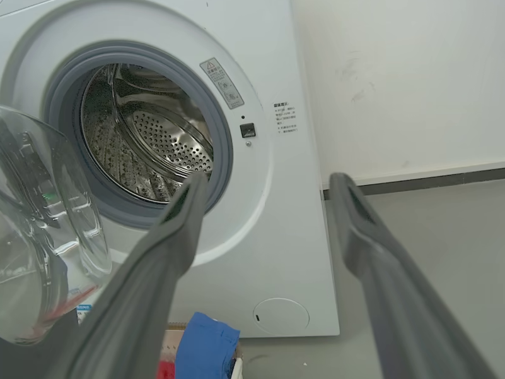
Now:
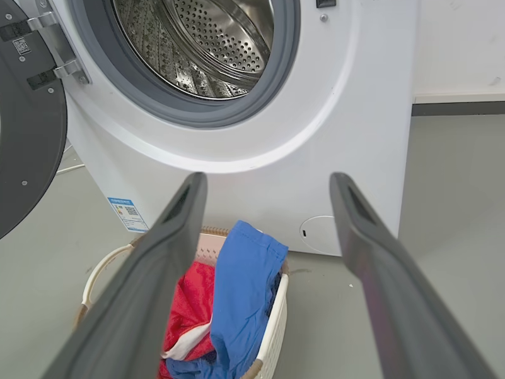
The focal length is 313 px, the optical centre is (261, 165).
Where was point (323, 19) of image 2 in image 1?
[248, 145]
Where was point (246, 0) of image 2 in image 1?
[195, 117]
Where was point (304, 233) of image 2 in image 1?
[257, 318]
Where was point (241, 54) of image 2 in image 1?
[194, 158]
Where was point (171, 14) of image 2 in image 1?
[131, 129]
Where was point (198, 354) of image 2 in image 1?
out of view
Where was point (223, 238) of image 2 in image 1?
[181, 332]
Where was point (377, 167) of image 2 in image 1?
[307, 250]
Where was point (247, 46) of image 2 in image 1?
[198, 151]
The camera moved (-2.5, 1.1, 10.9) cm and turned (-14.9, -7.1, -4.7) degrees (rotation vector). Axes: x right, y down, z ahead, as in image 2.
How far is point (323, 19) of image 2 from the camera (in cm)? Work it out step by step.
Match in image 1: (248, 145)
Lens distortion: small
With the camera's turn undone = (248, 145) rotated by (14.9, 7.1, 4.7) degrees = (293, 60)
Parallax in y = 60 - 19 = 41 px
Pixels from centre = 60 - 165 = -105 px
Depth = (focal length * move down - pixels from centre * move ahead) / parallax = (313 * 1.1 - (-105) * 10.9) / 41 = (344.3 - (-1144.5)) / 41 = 1488.8 / 41 = 36.3 cm
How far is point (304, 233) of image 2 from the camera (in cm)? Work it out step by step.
Match in image 1: (257, 318)
Lens distortion: small
With the camera's turn undone = (257, 318) rotated by (14.9, 7.1, 4.7) degrees = (286, 228)
Parallax in x = 286 - 304 = -18 px
Pixels from centre = 286 - 261 = 25 px
Depth = (focal length * move right - pixels from centre * move ahead) / parallax = (313 * (-2.5) - 25 * 10.9) / (-18) = (-782.5 - 272.5) / (-18) = -1055 / (-18) = 58.6 cm
